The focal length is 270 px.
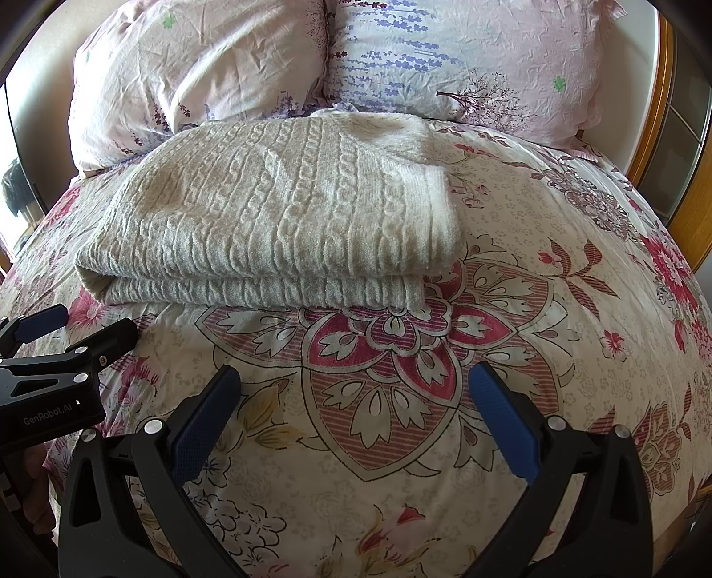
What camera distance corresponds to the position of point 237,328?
0.126 meters

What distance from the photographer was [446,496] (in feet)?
0.262

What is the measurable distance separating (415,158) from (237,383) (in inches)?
5.65

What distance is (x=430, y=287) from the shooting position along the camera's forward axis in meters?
0.144

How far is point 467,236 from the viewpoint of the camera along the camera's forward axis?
0.553 feet

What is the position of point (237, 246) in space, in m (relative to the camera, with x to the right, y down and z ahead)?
(-0.048, -0.018, 0.104)

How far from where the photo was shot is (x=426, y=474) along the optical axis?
0.284 ft

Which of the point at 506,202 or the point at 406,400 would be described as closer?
the point at 406,400

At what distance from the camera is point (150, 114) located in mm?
253

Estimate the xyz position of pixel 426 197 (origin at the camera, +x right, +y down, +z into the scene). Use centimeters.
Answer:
(3.1, -4.0, 11.1)

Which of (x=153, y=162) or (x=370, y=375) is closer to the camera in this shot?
(x=370, y=375)

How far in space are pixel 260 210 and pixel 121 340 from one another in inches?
4.08

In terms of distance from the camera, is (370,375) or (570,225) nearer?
(370,375)

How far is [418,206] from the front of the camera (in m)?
0.108

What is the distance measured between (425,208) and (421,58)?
0.282m

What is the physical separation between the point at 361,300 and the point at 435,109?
1.031 ft

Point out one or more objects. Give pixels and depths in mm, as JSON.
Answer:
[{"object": "bedcover", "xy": [578, 267], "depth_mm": 150}]

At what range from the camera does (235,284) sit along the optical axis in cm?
12.1
